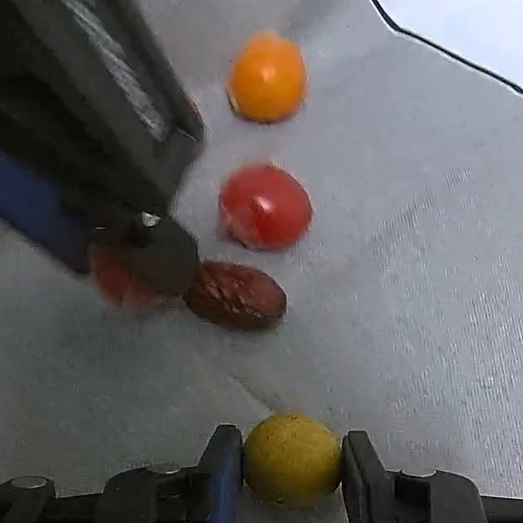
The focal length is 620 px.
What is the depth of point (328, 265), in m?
0.22
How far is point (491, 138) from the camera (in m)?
0.26
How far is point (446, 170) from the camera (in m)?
0.25
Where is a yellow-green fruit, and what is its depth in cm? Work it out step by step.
Position in the image: (291, 458)
Edge pixels: (290, 507), (293, 413)
Apparent size = √((293 - 290)² + (507 - 413)²) = 94 px
Actual size ≈ 2.1 cm
Depth = focal length × actual size / apparent size = 620 × 2.1 / 94 = 13.9 cm
